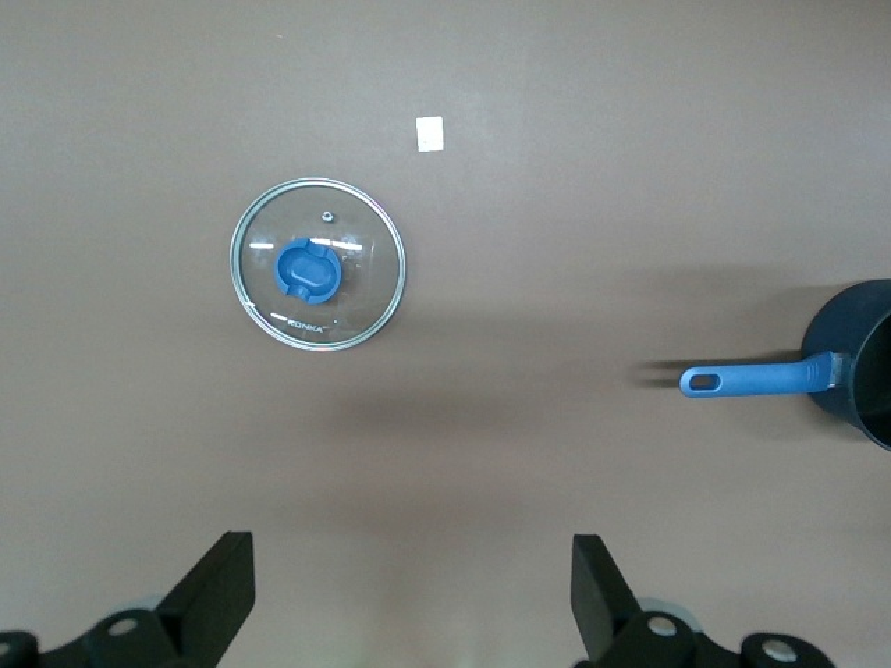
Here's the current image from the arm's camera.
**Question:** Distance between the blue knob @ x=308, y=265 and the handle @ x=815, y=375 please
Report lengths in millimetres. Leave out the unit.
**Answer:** 486

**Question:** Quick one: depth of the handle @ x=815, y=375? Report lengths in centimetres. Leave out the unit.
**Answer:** 50.6

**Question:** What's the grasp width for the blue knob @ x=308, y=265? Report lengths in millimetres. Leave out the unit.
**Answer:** 61

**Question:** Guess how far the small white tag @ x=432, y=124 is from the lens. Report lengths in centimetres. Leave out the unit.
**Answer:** 50.9

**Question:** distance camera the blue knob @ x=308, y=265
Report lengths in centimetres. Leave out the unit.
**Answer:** 49.2

